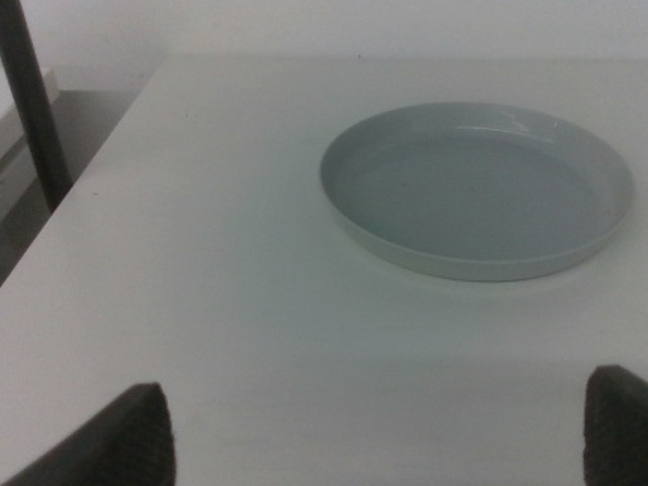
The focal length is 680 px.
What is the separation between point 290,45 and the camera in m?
0.606

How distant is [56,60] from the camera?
64.6cm

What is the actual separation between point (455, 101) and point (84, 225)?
0.289m

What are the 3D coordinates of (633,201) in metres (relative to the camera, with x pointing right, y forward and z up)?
(0.186, 0.399, 0.025)

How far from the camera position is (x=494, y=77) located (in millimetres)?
562

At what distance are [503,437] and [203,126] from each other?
332 mm

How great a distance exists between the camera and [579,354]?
0.300 metres

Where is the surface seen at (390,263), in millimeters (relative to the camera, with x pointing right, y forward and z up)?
(36, 363, -11)

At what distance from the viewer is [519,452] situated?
0.259 metres

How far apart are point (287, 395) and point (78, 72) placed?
0.471m

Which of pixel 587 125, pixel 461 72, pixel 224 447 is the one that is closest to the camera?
pixel 224 447

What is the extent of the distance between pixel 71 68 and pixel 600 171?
0.481 m

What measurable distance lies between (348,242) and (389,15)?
0.278 m

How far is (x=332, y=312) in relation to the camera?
0.334 meters

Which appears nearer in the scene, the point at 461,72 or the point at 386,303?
the point at 386,303

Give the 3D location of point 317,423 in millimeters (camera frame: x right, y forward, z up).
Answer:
(-3, 278, -74)

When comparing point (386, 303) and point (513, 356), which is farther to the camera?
point (386, 303)

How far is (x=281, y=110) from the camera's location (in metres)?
0.525

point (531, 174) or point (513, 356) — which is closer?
point (513, 356)

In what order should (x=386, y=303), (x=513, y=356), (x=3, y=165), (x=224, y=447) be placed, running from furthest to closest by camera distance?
(x=3, y=165), (x=386, y=303), (x=513, y=356), (x=224, y=447)

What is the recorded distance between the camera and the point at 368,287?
1.140 feet

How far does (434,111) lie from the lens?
1.558 ft

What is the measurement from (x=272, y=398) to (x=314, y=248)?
109 millimetres
